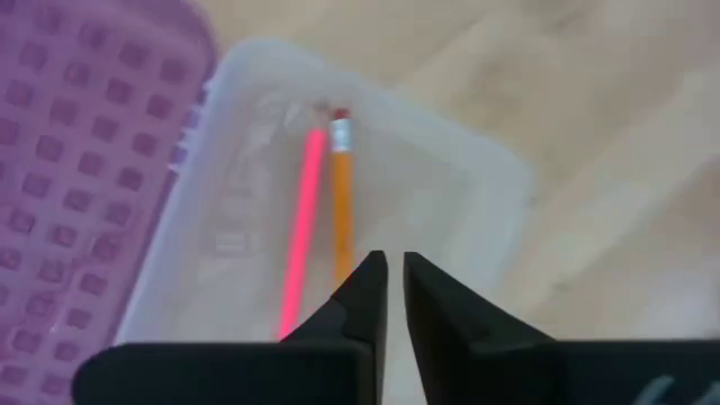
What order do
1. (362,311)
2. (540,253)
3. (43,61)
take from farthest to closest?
1. (540,253)
2. (43,61)
3. (362,311)

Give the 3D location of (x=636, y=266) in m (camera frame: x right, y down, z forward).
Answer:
(0.155, 0.034, 0.204)

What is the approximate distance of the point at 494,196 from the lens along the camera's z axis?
0.187m

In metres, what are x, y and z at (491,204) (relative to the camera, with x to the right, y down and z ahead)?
(0.066, -0.001, 0.188)

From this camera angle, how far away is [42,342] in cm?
15.9

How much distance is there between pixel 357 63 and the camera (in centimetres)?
17.0

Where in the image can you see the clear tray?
(474, 179)

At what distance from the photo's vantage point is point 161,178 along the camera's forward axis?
0.160m

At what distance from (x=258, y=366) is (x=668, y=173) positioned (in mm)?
247

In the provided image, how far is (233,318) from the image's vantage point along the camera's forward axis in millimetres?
171

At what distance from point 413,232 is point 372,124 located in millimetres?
56

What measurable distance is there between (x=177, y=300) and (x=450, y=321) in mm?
145

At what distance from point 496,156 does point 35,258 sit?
21.7 centimetres

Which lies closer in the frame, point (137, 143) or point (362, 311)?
point (362, 311)

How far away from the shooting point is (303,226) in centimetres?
16.9

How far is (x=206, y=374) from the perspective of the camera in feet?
0.118

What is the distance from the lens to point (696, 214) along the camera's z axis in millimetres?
206

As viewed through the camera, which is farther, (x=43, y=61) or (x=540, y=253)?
(x=540, y=253)
